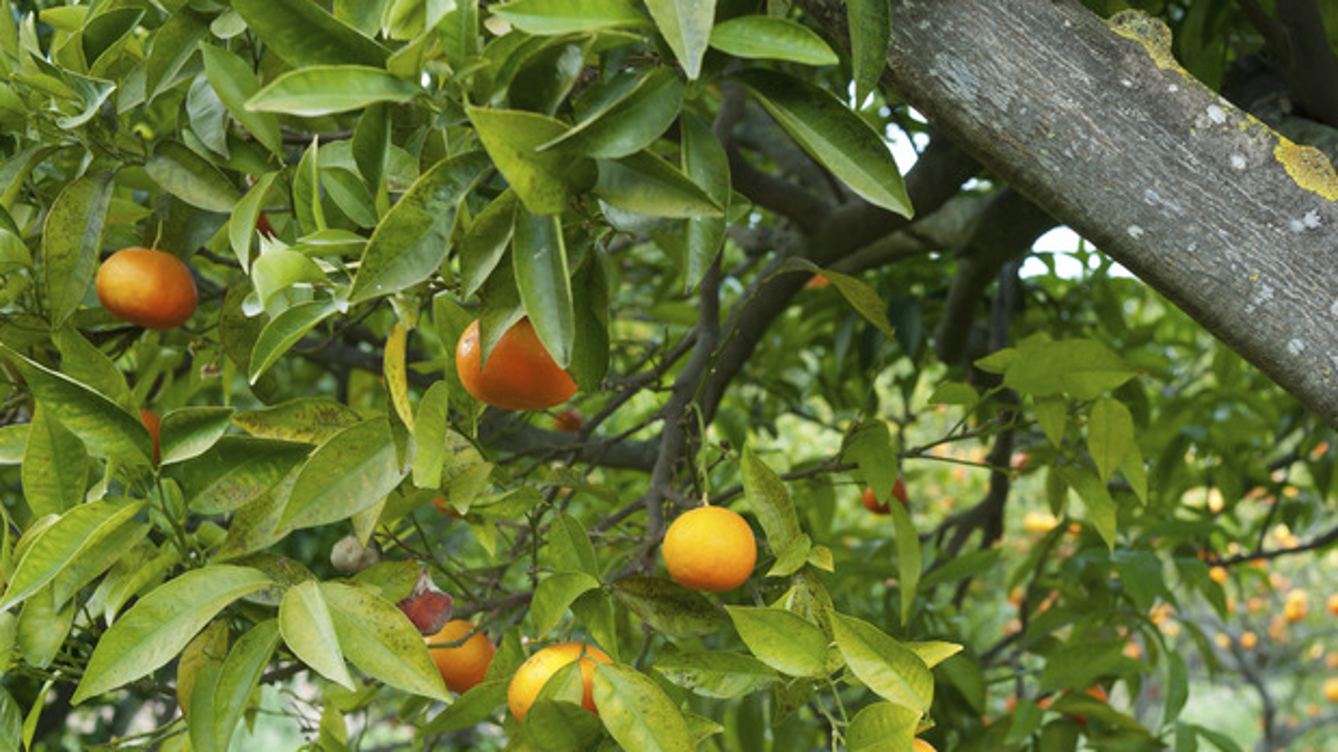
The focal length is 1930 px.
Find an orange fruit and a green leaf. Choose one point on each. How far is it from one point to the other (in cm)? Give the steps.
Orange fruit: pixel (513, 370), depth ≈ 98.7 cm
Green leaf: pixel (163, 625), depth ≈ 93.3 cm
Gap across the image ≈ 20.5 cm
Depth gap = 98.7 − 93.3 = 5.4 cm
Total distance = √(gap across the image² + depth gap²) = √(20.5² + 5.4²) = 21.2 cm
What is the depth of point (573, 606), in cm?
104.4
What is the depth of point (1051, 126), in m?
0.942
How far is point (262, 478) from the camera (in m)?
1.012
